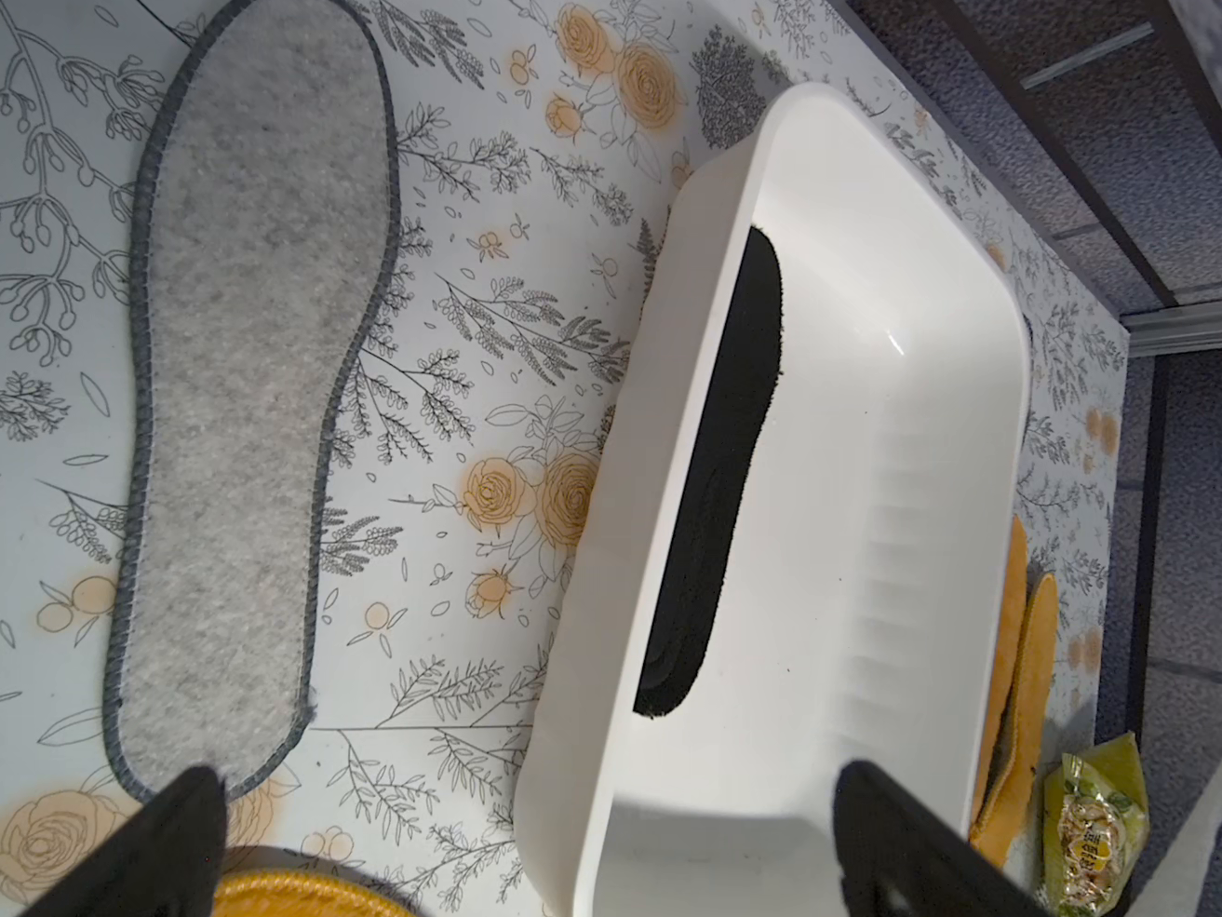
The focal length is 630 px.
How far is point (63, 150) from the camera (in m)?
0.189
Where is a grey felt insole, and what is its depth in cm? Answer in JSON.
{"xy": [266, 220], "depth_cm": 21.8}
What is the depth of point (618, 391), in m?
0.297
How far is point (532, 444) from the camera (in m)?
0.272
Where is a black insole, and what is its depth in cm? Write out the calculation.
Position in the image: (745, 379)
Endpoints: (658, 716), (776, 254)
Size in the image = √((776 − 658)² + (716 − 254)²) = 477 px
Actual size ≈ 22.6 cm
Depth = focal length × actual size ÷ size in the image = 630 × 22.6 ÷ 477 = 29.8 cm
